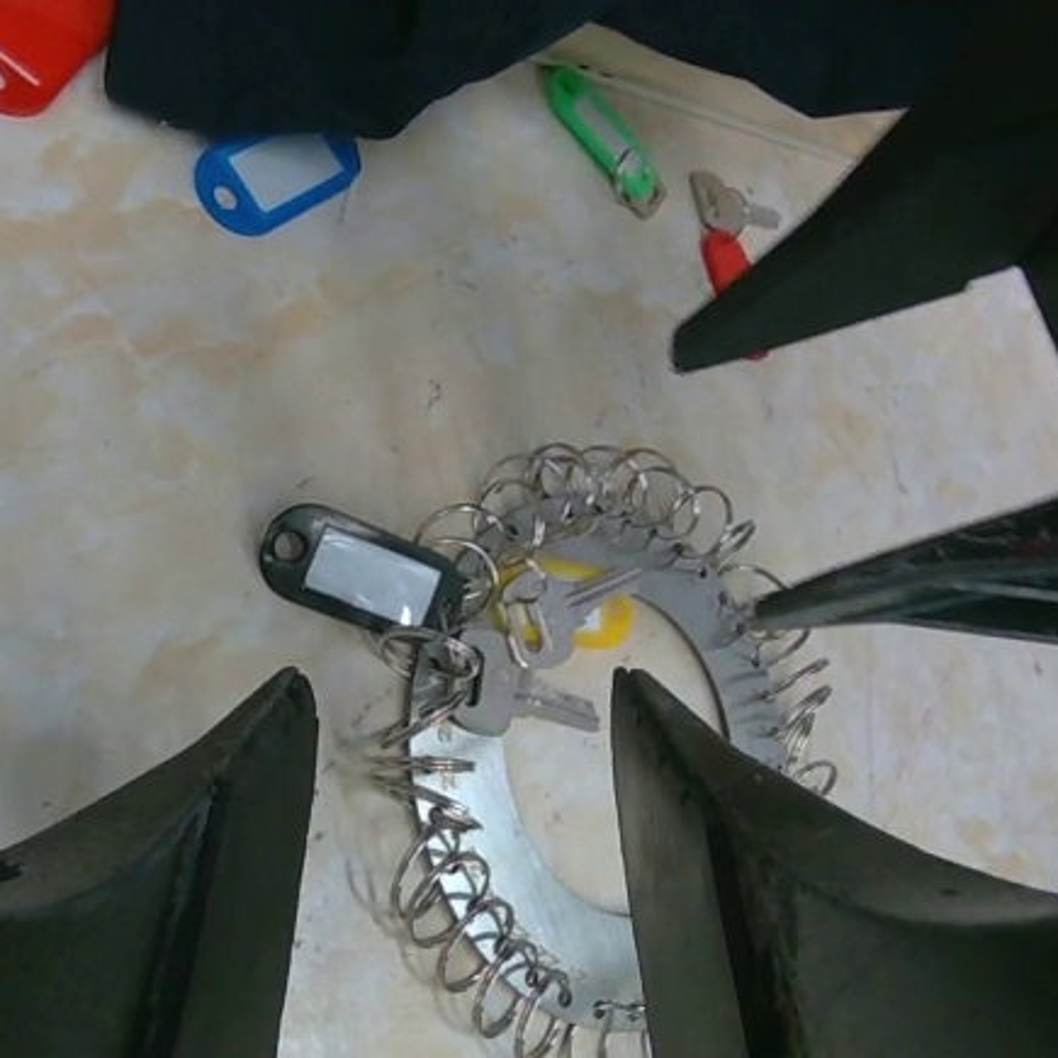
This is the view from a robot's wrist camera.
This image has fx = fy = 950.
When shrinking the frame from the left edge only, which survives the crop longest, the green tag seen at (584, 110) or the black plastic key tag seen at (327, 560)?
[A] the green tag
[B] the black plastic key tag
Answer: A
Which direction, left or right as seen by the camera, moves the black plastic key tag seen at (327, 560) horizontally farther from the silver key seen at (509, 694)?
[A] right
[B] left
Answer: B
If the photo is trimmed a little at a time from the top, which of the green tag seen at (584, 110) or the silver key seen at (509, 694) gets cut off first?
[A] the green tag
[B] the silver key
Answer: A
